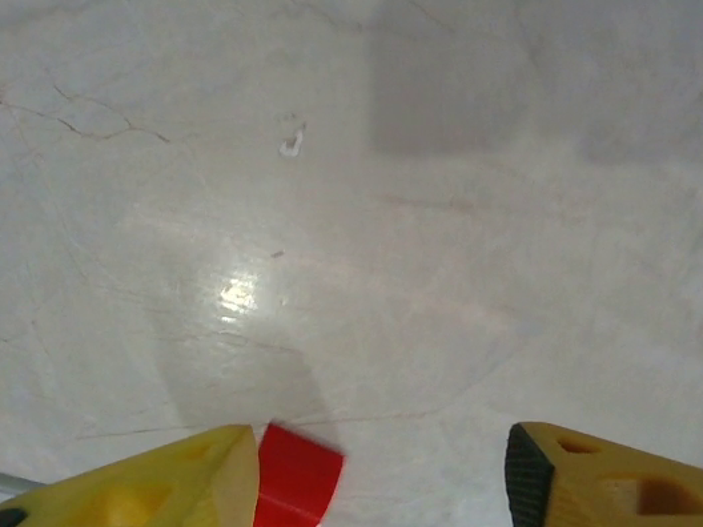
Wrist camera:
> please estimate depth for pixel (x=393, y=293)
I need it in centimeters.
17.0 centimeters.
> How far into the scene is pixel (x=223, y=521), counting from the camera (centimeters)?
7.5 centimeters.
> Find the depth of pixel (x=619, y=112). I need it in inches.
5.6 inches.
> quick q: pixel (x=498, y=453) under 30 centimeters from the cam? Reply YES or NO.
YES.
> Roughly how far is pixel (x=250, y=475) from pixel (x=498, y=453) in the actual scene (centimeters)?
12.9 centimeters.
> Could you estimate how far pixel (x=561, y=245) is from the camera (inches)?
6.3 inches.
